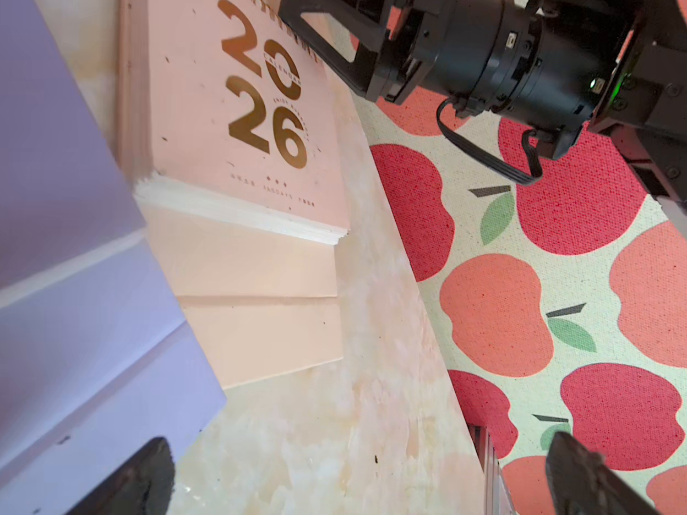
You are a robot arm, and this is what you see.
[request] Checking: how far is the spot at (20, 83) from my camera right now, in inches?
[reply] 4.3
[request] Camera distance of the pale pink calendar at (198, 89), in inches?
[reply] 6.8
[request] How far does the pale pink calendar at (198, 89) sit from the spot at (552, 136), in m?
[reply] 0.183
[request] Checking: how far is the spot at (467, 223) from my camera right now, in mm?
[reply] 456
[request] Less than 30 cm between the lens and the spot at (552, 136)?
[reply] yes
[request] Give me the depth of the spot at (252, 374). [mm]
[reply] 189
